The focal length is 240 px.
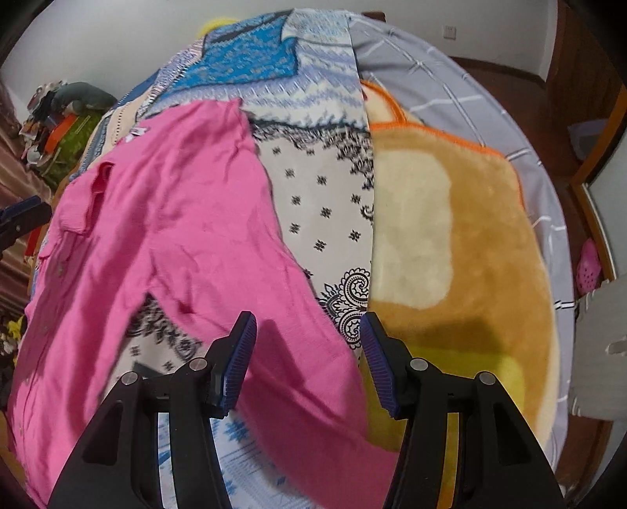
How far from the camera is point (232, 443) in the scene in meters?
0.10

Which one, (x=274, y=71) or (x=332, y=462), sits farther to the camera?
(x=274, y=71)

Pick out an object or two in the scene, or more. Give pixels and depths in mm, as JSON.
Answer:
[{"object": "tan plush blanket", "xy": [470, 243], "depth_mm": 135}, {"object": "shirt", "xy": [165, 219], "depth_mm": 157}]

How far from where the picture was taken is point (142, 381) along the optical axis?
0.06m

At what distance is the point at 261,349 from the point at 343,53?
370mm

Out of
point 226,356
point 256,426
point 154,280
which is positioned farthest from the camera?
point 154,280

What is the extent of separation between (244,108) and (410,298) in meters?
0.22

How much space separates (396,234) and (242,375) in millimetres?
120

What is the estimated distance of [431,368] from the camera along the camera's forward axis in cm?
7.2

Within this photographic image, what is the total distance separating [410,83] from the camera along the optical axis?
0.717 ft

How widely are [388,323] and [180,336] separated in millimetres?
125

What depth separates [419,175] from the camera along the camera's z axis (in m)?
0.15

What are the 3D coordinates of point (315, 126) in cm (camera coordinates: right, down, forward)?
(0.7, -11.0, 17.9)

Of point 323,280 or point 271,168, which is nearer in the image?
point 323,280

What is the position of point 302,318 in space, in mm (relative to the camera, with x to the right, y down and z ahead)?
(-2, 33, 132)

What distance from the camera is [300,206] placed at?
15.9 cm

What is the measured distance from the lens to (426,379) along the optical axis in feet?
0.22

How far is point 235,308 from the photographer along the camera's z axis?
0.14 metres
